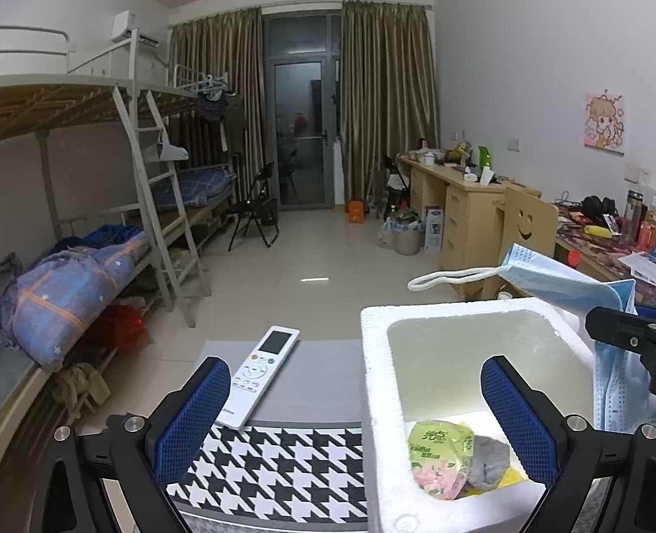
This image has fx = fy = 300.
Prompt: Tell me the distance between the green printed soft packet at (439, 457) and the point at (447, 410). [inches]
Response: 2.9 in

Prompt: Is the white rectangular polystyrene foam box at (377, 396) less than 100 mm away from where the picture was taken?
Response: no

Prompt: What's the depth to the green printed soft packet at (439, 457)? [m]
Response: 0.196 m

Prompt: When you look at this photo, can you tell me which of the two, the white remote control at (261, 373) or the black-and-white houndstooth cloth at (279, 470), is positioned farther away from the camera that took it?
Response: the white remote control

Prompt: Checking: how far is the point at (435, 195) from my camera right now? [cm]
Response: 240.2 cm

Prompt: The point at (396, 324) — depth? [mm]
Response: 221 mm

